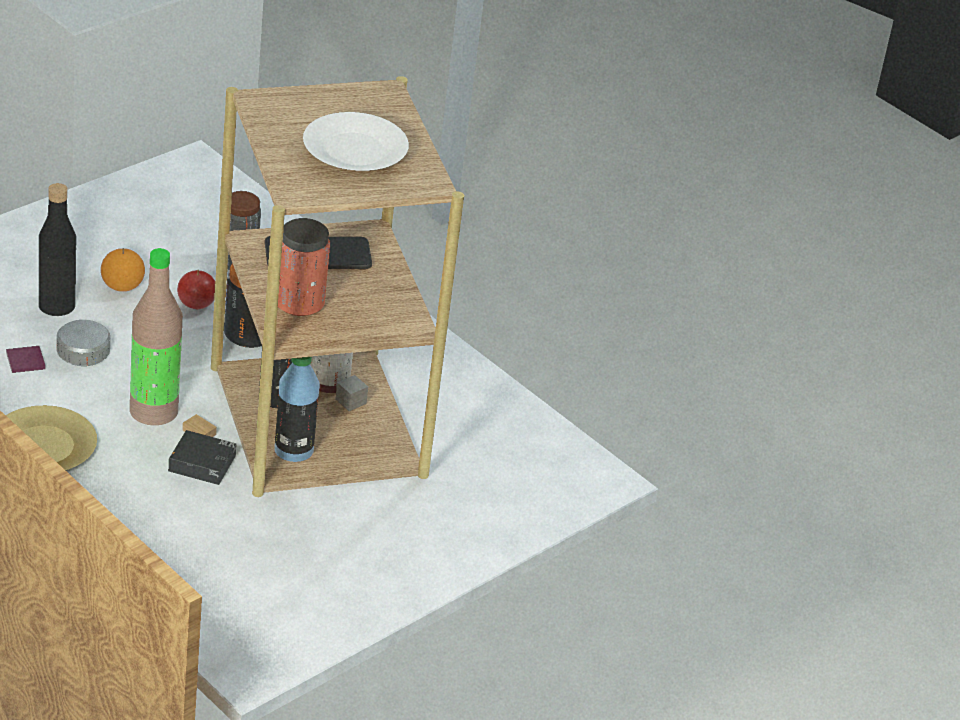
The spot at pixel 831,251 farther than the jar at 303,267 by?

Looks like 2.26m.

Give the depth of the box at 202,457 relative to the camera.

Somewhere near 3.87m.

What's the depth of the plate at 355,141 in this frame?

About 3.68m from the camera.

In this picture, how far from the camera is the block at 199,426?

Roughly 3.94m from the viewpoint.

I'd like to know which is nearer the camera: the spot at pixel 780,139 or the spot at pixel 253,227.

The spot at pixel 253,227 is the nearer one.

Is the spot at pixel 746,305 less than 4m from the camera? (Y/N)

N

So how far away from us is the spot at pixel 380,307 in this picture?

That's 3.81m.

please estimate depth for the spot at pixel 351,547

Roughly 3.78m from the viewpoint.

